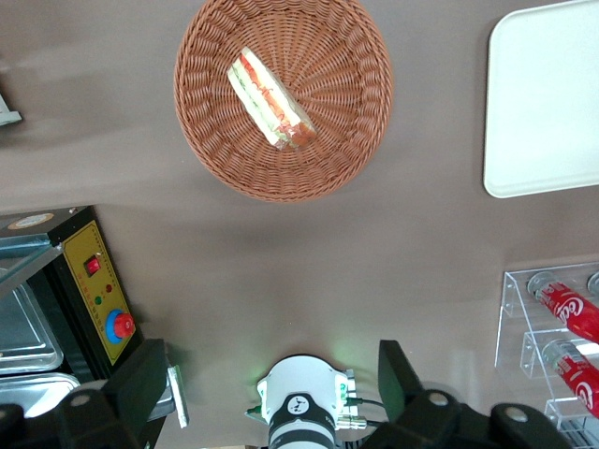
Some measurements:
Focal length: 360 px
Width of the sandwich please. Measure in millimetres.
approx. 53 millimeters
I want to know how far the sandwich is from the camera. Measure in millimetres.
approx. 445 millimeters
